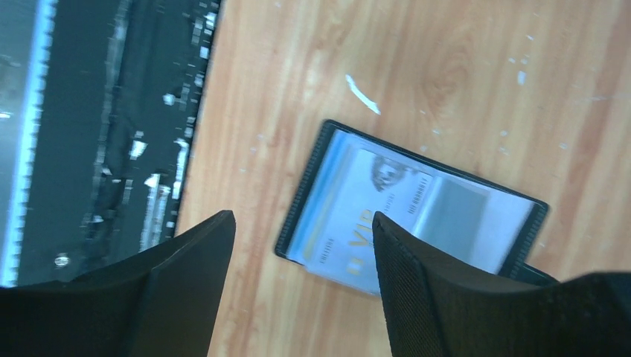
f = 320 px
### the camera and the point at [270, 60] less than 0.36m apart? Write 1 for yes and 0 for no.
1

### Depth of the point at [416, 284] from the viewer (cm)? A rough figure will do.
I'd say 8cm.

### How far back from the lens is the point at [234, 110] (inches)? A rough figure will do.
The camera is 9in from the point at [234, 110].

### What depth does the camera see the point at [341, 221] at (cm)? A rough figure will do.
21cm.

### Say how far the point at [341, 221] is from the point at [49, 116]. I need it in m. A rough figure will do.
Roughly 0.23m in a straight line.

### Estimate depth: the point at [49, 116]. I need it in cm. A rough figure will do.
Somewhere near 24cm.

